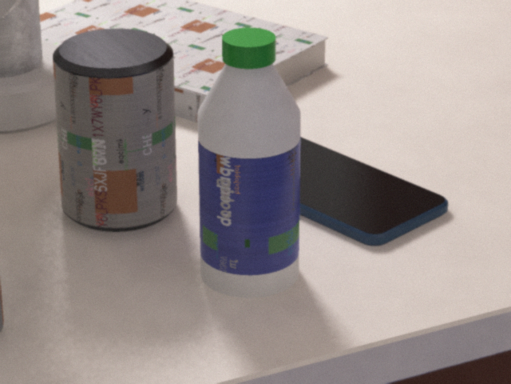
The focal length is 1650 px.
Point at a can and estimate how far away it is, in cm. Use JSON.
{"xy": [116, 129], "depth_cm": 99.7}
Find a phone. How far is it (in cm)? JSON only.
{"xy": [362, 197], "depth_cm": 105.7}
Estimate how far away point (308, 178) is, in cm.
108.2
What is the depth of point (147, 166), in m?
1.015
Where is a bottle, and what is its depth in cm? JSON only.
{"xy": [249, 172], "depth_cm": 92.4}
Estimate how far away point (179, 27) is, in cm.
128.6
